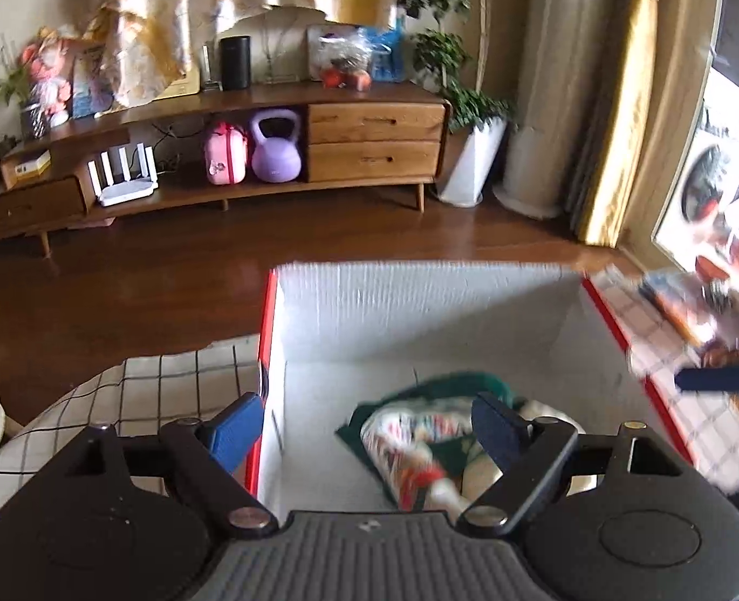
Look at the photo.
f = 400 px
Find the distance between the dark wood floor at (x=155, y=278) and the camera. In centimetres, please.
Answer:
121.4 centimetres
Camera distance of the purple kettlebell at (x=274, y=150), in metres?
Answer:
1.301 metres
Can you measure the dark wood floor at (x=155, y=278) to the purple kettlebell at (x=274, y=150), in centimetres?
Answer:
59.5 centimetres
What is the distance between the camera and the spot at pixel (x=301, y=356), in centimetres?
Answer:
36.1 centimetres
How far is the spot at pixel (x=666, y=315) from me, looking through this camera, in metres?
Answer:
0.420 metres
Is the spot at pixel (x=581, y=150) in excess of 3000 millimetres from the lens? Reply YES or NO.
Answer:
NO
